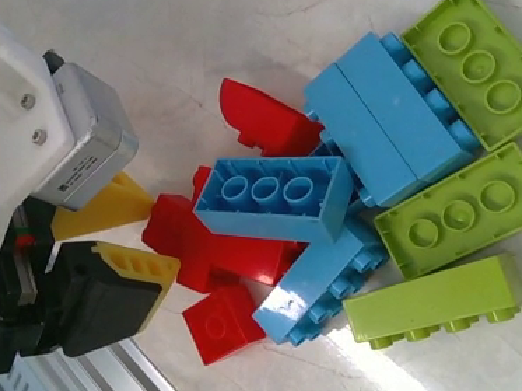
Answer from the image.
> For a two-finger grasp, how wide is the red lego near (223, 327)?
38 millimetres
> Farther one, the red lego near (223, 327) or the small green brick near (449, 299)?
The red lego
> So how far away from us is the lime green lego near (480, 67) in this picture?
221 millimetres
